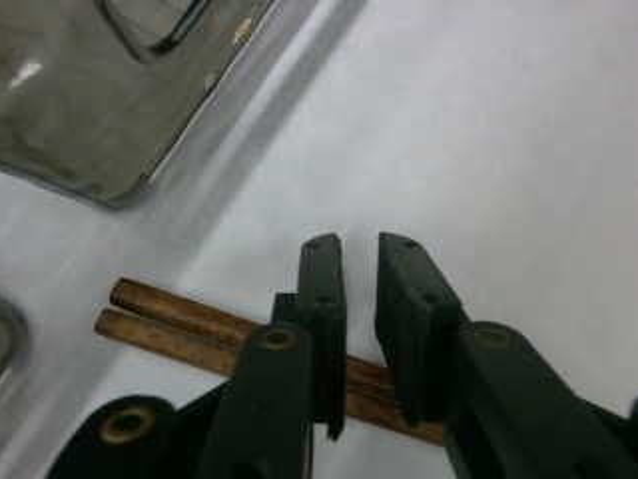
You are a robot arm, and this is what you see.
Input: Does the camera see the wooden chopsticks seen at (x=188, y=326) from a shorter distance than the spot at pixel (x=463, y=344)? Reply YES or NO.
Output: NO.
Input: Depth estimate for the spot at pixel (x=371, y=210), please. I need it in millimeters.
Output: It's 124 mm away.
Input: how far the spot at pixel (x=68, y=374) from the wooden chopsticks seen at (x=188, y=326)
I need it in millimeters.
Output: ~35 mm
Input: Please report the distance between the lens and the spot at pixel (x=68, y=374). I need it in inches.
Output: The depth is 5 in.
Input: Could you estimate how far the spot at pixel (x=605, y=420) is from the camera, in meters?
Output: Estimated at 0.06 m.
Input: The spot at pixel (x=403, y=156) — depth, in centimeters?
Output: Approximately 13 cm.
